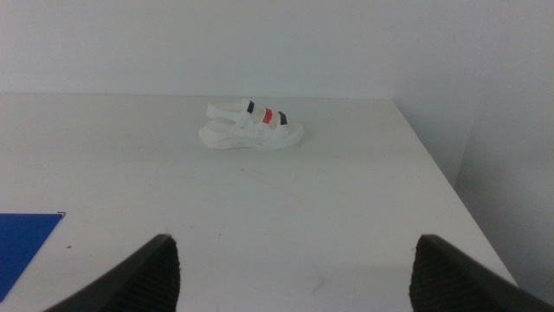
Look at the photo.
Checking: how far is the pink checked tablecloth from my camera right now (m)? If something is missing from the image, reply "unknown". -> unknown
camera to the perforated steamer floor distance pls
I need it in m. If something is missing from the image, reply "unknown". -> unknown
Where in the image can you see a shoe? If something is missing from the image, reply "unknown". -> column 251, row 127
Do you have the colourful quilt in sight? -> Nope.
